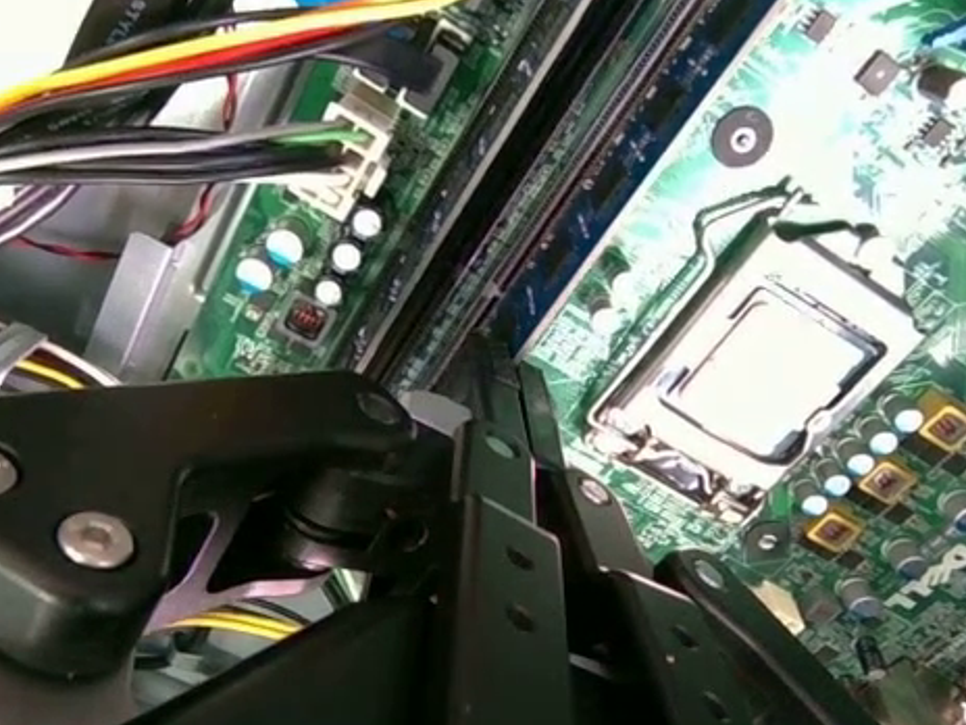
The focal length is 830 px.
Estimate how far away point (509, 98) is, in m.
0.153
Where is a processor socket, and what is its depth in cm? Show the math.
Pixel: (787, 338)
Endpoints: (665, 481), (850, 264)
Size in the image = √((850 − 665)² + (481 − 264)²) = 285 px
Real size ≈ 6.5 cm
Distance from the camera = focal length × real size / size in the image = 830 × 6.5 / 285 = 18.9 cm
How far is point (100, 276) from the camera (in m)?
0.205
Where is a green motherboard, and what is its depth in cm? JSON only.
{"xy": [852, 123], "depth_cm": 16.1}
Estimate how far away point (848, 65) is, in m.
0.156
